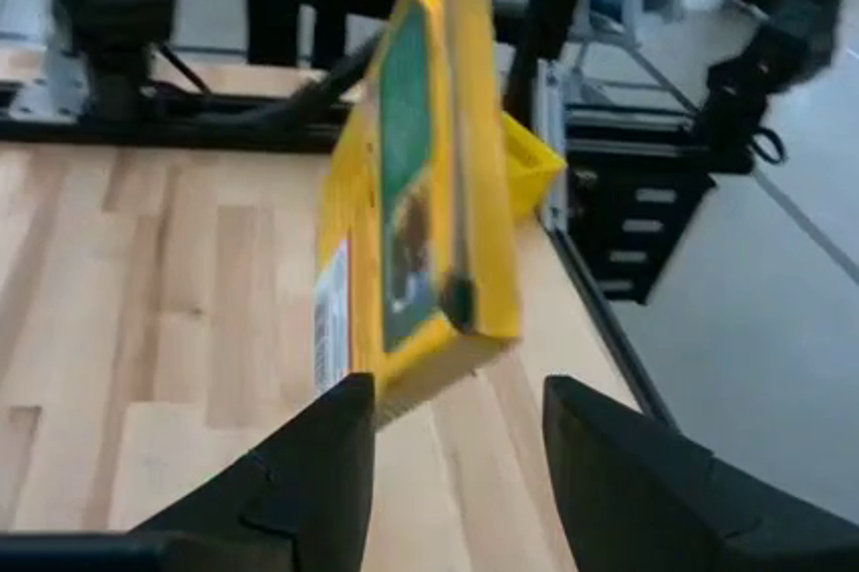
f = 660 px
### the yellow-and-green Crayola box located at <416, 287> less than 0.8 centimetres from the end effector fingertips
no

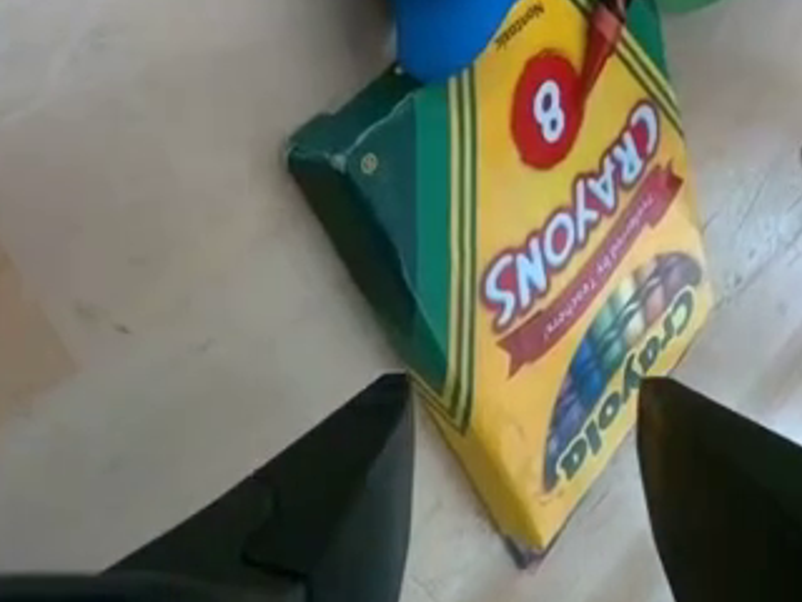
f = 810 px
### the yellow-and-green Crayola box located at <499, 186> less than 2 centimetres from the end effector fingertips
no

